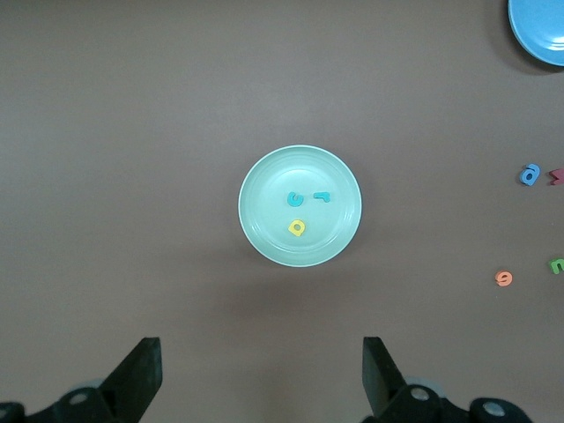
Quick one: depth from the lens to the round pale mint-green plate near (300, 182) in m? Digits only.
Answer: 0.563
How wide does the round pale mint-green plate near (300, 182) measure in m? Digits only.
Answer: 0.196
